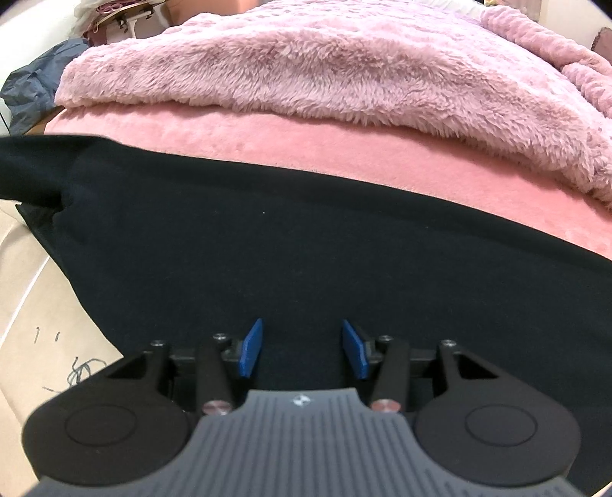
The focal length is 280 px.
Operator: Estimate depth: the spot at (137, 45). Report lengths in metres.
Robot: The spot at (137, 45) sits about 0.318 m away.
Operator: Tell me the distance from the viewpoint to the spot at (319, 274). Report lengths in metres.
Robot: About 0.167 m from the camera.
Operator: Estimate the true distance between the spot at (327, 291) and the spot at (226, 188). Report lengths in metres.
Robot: About 0.113 m.
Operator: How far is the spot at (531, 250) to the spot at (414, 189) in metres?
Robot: They're about 0.121 m apart.
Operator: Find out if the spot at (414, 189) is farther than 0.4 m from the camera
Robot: no
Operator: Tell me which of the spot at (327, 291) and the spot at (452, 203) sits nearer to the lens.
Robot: The spot at (327, 291) is nearer.
